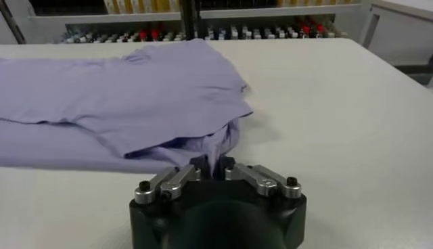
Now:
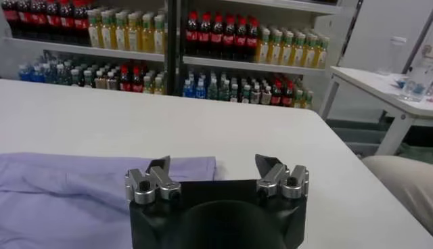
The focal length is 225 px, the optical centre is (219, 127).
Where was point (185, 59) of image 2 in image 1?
[203, 13]
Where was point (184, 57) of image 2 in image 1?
[201, 12]
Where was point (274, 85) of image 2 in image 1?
[301, 31]
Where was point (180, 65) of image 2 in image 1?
[198, 21]
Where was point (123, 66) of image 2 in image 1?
[141, 32]
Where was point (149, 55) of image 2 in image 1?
[165, 14]
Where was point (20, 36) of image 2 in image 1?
[42, 13]
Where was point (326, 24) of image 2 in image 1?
out of view
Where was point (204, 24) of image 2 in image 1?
out of view
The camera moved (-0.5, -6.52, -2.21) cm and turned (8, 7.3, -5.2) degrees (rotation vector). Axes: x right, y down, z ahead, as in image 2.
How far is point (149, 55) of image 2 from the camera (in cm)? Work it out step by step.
Same point in image 1: (165, 14)
Lens distortion: small
With the camera's turn undone = (165, 14) rotated by (-8, -7.3, 5.2) degrees = (147, 42)
Disparity in y = 42 - 55 = -13 px
Pixels from centre = 42 - 127 = -85 px
Depth = (focal length * move down - pixels from centre * move ahead) / disparity = (225 * (-6.52) - (-85) * (-2.21)) / (-13) = (-1467 - 187.85) / (-13) = -1654.85 / (-13) = 127.3 cm
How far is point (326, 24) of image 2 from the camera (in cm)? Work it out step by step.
Same point in image 1: out of view, so can't triangulate
Depth by eye ≈ 143.4 cm
